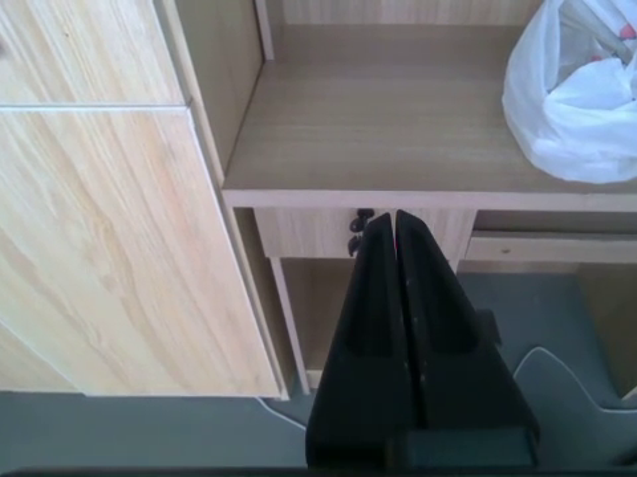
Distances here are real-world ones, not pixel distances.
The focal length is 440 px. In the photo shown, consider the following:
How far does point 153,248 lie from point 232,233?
0.364ft

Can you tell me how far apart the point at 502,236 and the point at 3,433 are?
3.584ft

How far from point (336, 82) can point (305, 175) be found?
20.6cm

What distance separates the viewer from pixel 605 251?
0.554m

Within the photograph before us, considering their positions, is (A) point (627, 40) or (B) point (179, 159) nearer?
(B) point (179, 159)

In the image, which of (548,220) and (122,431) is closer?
(548,220)

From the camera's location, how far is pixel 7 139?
0.465 metres

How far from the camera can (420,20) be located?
0.748m

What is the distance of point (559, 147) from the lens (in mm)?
457

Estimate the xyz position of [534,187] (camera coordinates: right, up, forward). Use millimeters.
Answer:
(247, 58, 480)

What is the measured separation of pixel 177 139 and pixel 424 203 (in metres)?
0.272

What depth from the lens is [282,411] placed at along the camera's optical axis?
964mm

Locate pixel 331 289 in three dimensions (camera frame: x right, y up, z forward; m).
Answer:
(0.033, -0.121, 1.024)

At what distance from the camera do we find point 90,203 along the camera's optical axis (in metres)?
0.525

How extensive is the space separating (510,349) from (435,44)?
2.410 ft

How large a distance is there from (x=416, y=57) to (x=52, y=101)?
50.2 cm

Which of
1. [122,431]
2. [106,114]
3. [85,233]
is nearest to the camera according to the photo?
[106,114]

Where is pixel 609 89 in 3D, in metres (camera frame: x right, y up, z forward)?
(0.301, 0.154, 0.429)

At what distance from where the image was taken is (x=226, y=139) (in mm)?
515

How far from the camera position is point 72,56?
0.393 metres

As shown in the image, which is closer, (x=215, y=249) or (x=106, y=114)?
(x=106, y=114)

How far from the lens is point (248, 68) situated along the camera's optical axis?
61.0cm

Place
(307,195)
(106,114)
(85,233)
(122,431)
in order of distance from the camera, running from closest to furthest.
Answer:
(106,114)
(307,195)
(85,233)
(122,431)
